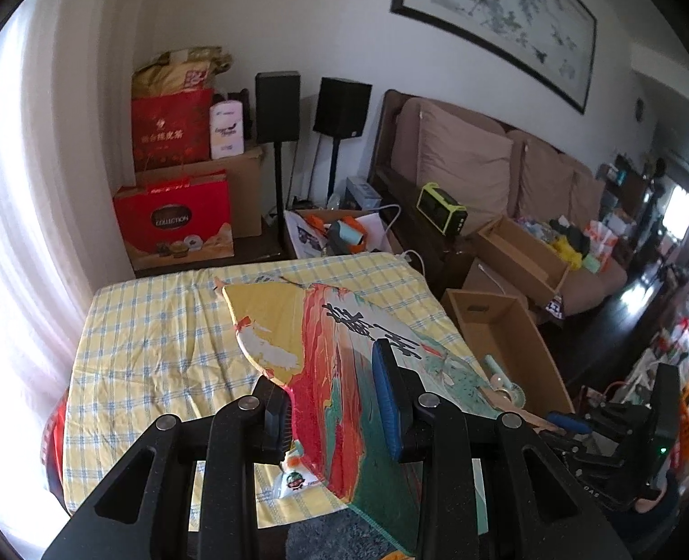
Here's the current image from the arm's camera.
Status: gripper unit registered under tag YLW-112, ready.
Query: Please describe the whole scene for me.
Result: A gripper holds a colourful painted panel above a cloth-covered table in a home. Behind it are two speakers on stands, some red packages, open cardboard boxes and a sofa with cushions. A framed picture hangs on the wall above the sofa.
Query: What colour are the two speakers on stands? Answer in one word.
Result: Black
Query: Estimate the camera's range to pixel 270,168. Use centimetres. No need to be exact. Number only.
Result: 99
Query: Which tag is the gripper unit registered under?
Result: YLW-112
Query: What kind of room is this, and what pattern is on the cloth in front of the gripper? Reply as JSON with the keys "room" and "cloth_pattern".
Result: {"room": "living room", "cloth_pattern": "plaid"}
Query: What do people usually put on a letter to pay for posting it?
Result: A postage stamp
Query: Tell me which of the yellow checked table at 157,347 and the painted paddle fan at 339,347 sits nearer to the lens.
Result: painted paddle fan
